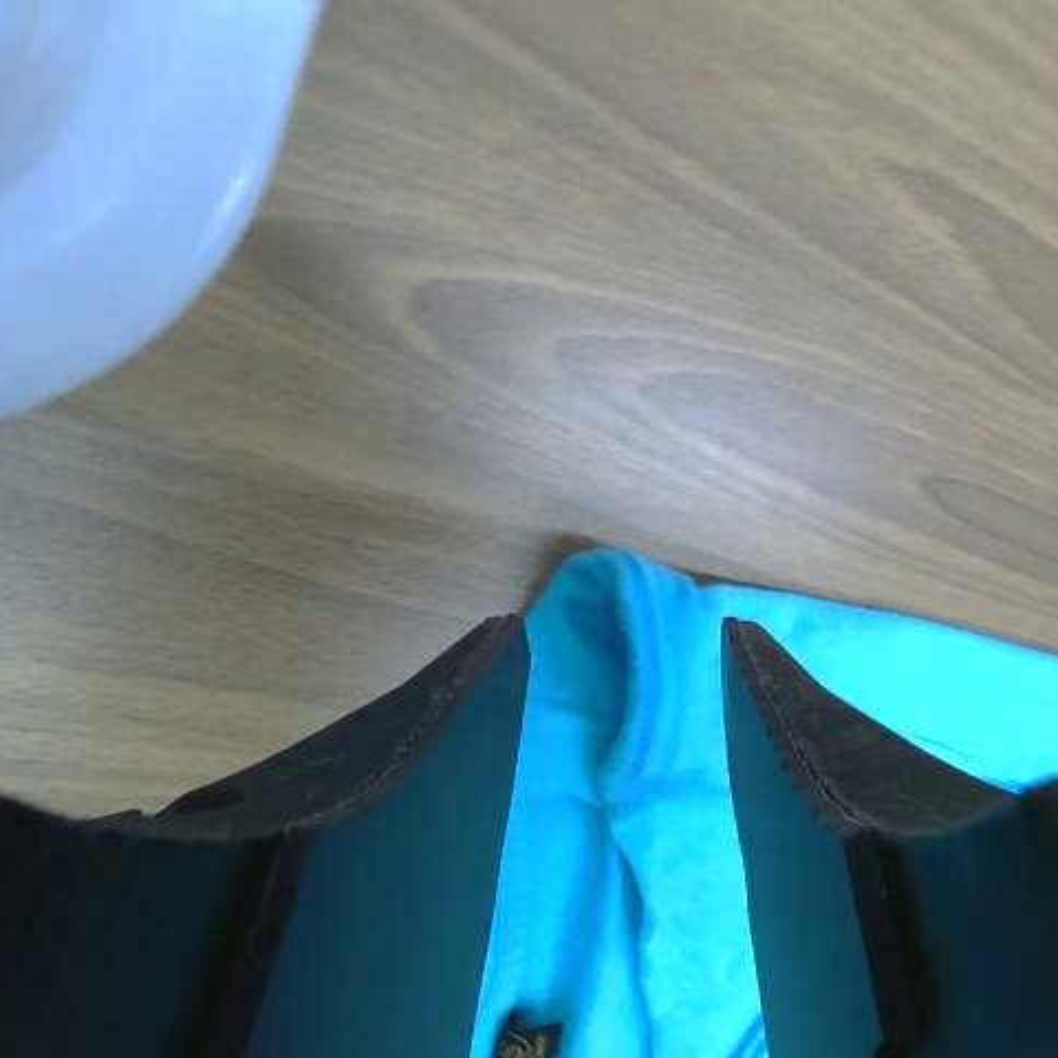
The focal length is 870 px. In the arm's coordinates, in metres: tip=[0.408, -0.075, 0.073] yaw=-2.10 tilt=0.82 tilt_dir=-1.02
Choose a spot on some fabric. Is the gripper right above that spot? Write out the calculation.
Fabric: pixel (618, 942)
Spot straight below the gripper: (516, 568)
Offset right in the picture ≈ 0.021 m
Offset up in the picture ≈ -0.103 m
Picture right, in the arm's axes = (cos(yaw), sin(yaw)) = (cos(-2.10), sin(-2.10)) = (-0.505, -0.863)
Picture up, in the arm's axes = (-sin(yaw), cos(yaw)) = (0.863, -0.505)
Move = offset right × picture right + offset up × picture up = 0.021 × (-0.505, -0.863) + (-0.103) × (0.863, -0.505) = (-0.099, 0.034) m
New position = tip + move = (0.408, -0.075) + (-0.099, 0.034) = (0.309, -0.041) m
Distance to move = √((-0.099)² + 0.034²) = 0.105 m
Lined up (within 0.02 m)? 0.105 ≥ 0.02, so no
